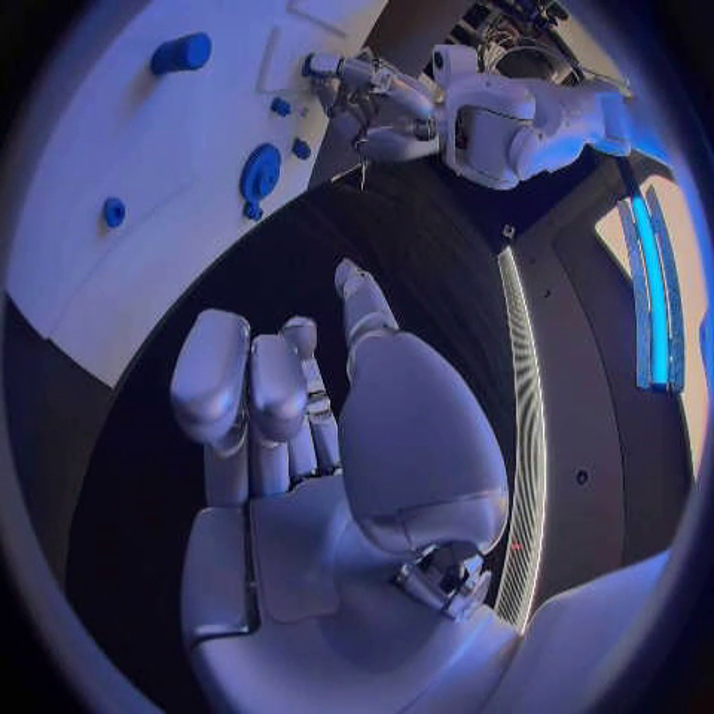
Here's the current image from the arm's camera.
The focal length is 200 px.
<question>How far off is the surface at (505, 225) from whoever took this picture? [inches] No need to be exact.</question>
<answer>The distance from the camera to the surface at (505, 225) is 75 inches.</answer>
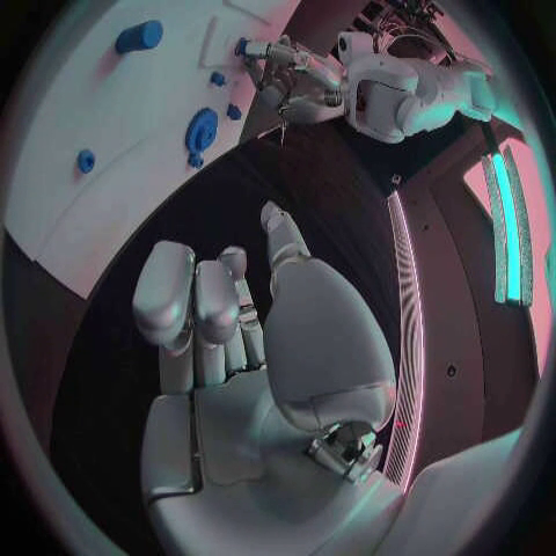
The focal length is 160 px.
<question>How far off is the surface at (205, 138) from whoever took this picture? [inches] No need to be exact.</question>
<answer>The distance from the camera to the surface at (205, 138) is 7 inches.</answer>
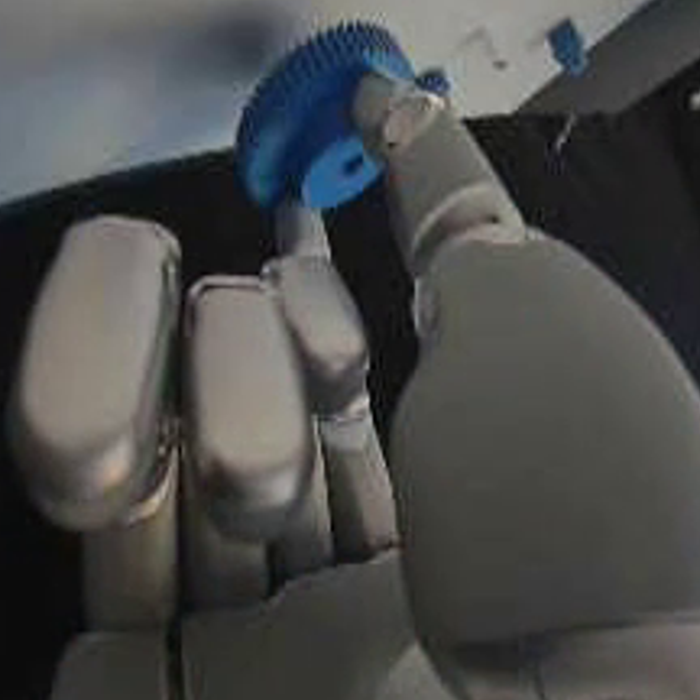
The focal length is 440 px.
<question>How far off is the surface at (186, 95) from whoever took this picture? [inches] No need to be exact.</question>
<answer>The distance from the camera to the surface at (186, 95) is 5 inches.</answer>
